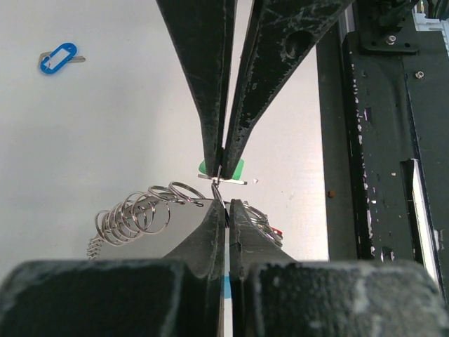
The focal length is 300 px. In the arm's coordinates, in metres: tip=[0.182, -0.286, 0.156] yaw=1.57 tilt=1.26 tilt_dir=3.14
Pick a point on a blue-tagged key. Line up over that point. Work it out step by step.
Blue-tagged key: at (53, 62)
Going straight down, the gripper lands at: (230, 246)
Offset right in the image ≈ -0.204 m
Offset up in the image ≈ 0.206 m
Image right, in the arm's axes = (cos(yaw), sin(yaw)) = (cos(1.57), sin(1.57)) = (0.001, 1.000)
Image up, in the arm's axes = (-sin(yaw), cos(yaw)) = (-1.000, 0.001)
Move = offset right * image right + offset up * image up = -0.204 * (0.001, 1.000) + 0.206 * (-1.000, 0.001) = (-0.206, -0.204) m
New position = tip + move = (0.182, -0.286) + (-0.206, -0.204) = (-0.024, -0.490) m
Length of the move = sqrt((-0.206)^2 + (-0.204)^2) = 0.290 m
Already lined up (within 0.02 m)? 0.290 >= 0.02, so no
